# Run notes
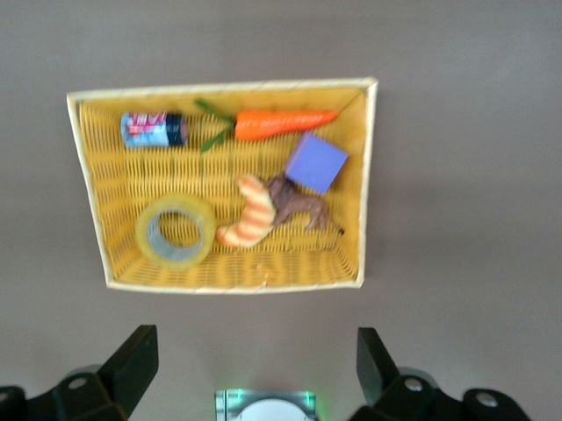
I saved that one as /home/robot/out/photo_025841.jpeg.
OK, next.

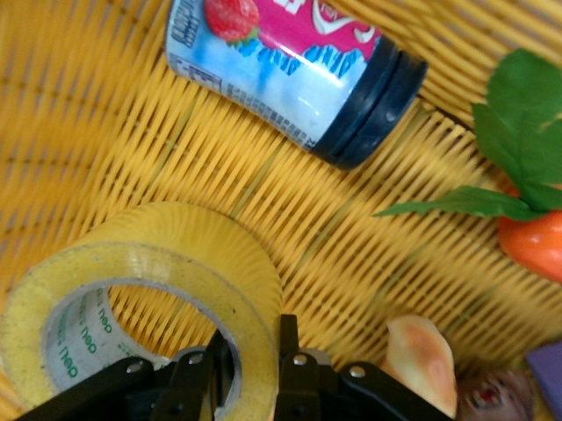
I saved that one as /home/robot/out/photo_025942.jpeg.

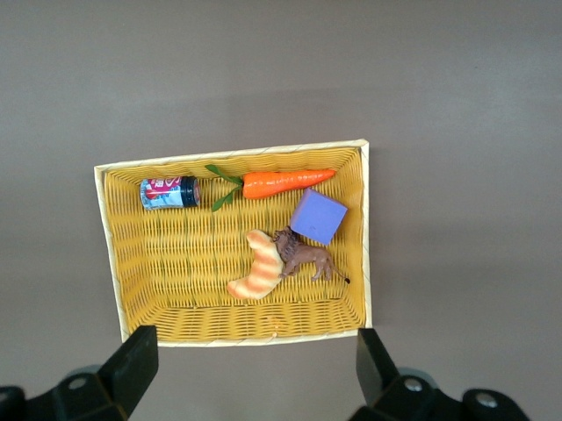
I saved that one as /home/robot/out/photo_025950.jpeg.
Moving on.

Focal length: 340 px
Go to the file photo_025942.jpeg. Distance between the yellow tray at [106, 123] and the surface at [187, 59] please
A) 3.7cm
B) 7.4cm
B) 7.4cm
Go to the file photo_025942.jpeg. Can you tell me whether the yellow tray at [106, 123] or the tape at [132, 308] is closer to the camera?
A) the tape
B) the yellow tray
B) the yellow tray
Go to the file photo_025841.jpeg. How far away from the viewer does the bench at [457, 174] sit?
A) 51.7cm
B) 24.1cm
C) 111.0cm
A) 51.7cm
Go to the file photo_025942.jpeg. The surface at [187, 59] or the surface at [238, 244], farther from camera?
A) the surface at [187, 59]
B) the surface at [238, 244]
B) the surface at [238, 244]
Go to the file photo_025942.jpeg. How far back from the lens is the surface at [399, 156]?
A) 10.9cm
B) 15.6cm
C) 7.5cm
B) 15.6cm
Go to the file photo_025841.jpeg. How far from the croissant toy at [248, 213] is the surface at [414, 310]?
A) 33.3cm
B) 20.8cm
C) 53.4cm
A) 33.3cm
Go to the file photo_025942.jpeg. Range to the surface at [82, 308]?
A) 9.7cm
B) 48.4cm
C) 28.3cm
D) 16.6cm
D) 16.6cm
